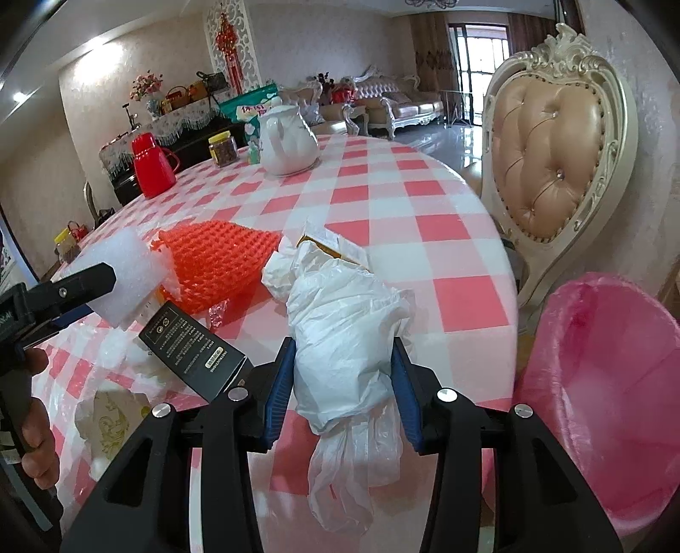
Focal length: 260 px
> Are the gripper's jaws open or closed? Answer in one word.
Open
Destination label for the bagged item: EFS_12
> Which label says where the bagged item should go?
EFS_12
> Estimate the camera's range to the crumpled white plastic bag at column 344, row 336. Measure in centimeters. Round it. Answer in JSON.
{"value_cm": 10}
> What is the true 3D distance from point column 434, row 252 to the crumpled white plastic bag at column 344, row 336 in centimeters? Round it. Answer in JSON.
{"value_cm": 18}
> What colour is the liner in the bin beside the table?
The bin liner is pink.
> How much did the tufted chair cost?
Can't tell from the photo.
